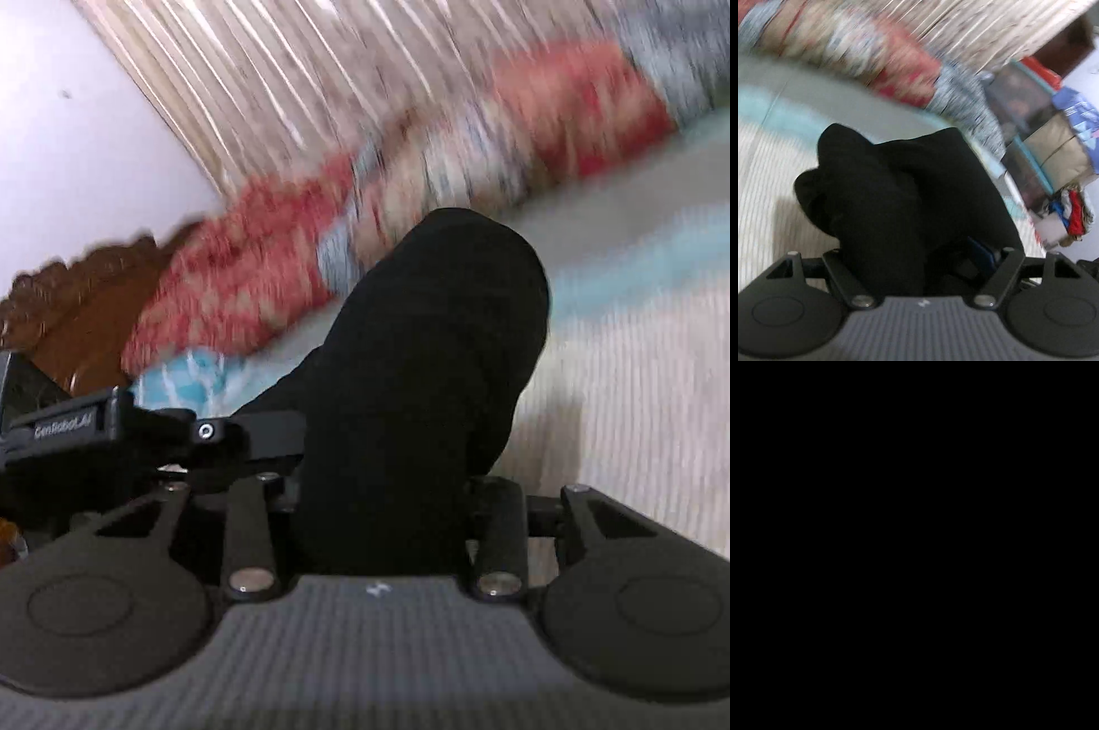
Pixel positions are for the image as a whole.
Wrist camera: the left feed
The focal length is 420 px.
Query: Tell me how far it is between the spot at (356,87) and the curtain at (282,83).
[A] 0.25 m
[B] 0.15 m
[C] 0.05 m
[D] 0.09 m
Result: [A] 0.25 m
Query: Tell me how far it is between the carved wooden headboard at (86,292) and the spot at (307,59).
[A] 0.96 m
[B] 1.60 m
Result: [A] 0.96 m
Query: Tell me how far it is between the spot at (634,217) and the spot at (458,117).
[A] 3.31 m
[B] 0.46 m
[C] 0.89 m
[D] 1.71 m
Result: [B] 0.46 m
Query: Tell me how far it is between the spot at (545,145) and the spot at (311,128).
[A] 0.56 m
[B] 0.96 m
Result: [B] 0.96 m
